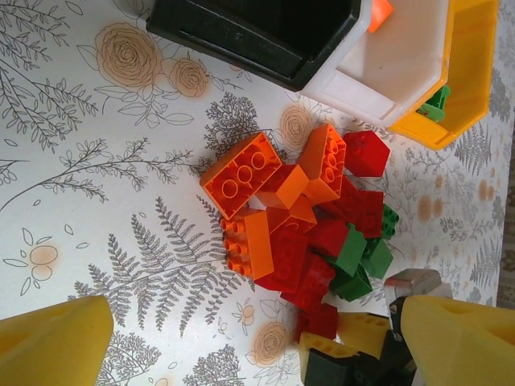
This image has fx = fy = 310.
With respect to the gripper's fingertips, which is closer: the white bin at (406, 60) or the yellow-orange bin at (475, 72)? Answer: the white bin
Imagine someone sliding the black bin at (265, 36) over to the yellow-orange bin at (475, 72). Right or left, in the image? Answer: right
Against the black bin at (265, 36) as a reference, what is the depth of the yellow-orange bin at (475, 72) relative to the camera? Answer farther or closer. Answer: farther
